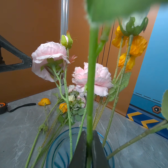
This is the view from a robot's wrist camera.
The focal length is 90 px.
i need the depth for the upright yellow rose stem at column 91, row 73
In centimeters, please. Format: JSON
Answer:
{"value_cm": 6.1}
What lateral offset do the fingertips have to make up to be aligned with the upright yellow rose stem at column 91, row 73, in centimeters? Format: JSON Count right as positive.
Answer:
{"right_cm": 0.2}
